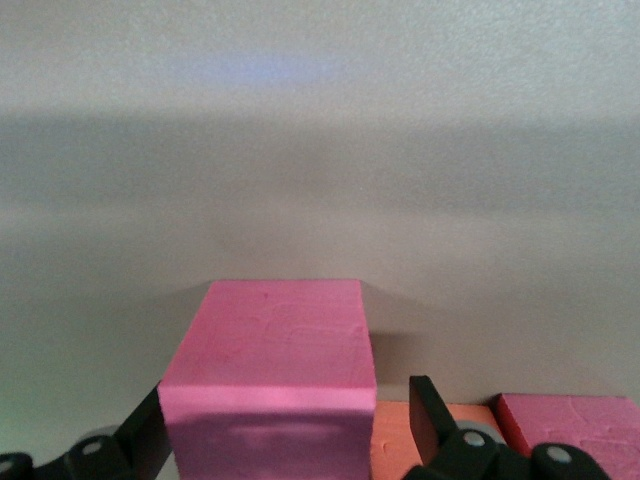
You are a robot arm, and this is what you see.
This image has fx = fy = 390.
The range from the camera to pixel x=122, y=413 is nineteen centimetres.
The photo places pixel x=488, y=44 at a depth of twelve centimetres.
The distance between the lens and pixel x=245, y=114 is thirteen centimetres.
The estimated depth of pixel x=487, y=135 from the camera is thirteen centimetres.
